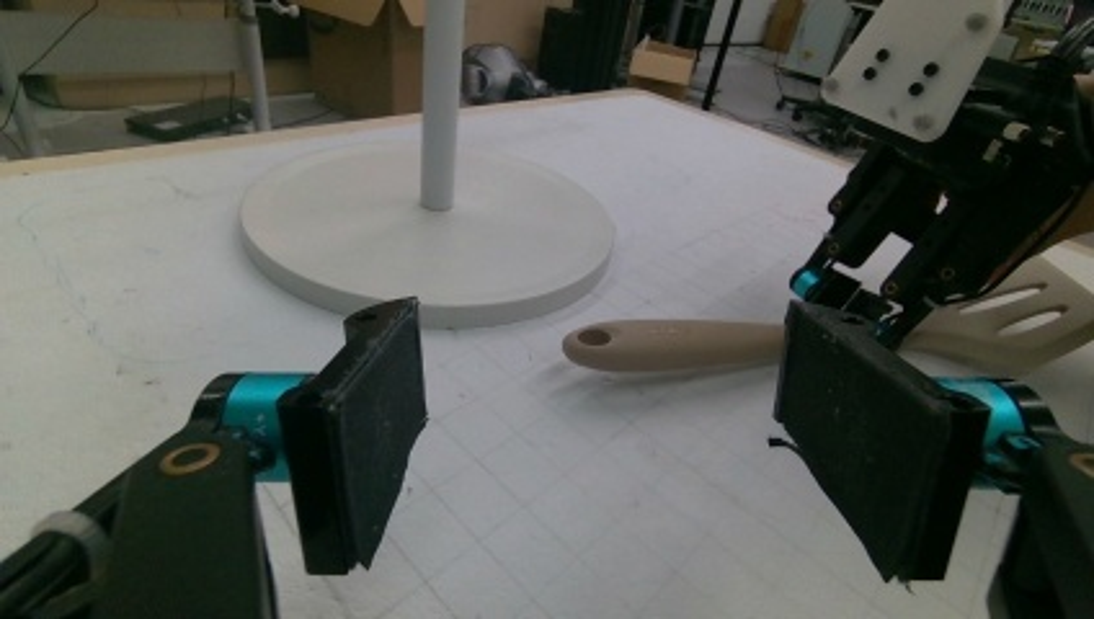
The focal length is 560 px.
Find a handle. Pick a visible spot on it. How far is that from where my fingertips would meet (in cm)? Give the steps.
Where the fingertips would meet: at (594, 346), depth ≈ 11.4 cm
Handle: at (625, 344), depth ≈ 22.9 cm
Forward = object depth − fingertip depth = 22.9 − 11.4 = 11.5 cm
Right of the fingertips ≈ 2.2 cm
Down from the fingertips ≈ 0.7 cm
Straight-line distance = √(forward² + right² + down²) = √(11.5² + 2.2² + 0.7²) = 11.7 cm
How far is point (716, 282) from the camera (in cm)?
32.6
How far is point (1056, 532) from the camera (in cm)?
5.6
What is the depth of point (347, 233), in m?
0.288
